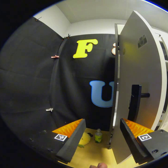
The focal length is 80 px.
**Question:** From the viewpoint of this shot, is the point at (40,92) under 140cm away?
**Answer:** Yes.

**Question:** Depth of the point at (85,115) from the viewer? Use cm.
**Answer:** About 83.6cm.

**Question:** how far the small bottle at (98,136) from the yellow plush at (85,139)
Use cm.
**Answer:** About 14.2cm.

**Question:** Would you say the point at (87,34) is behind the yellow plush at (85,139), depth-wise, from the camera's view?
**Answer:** Yes.

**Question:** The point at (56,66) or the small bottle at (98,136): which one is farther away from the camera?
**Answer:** The point at (56,66).

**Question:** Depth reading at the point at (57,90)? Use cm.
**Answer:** About 87.9cm.

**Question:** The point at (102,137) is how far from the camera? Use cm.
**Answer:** About 58.1cm.

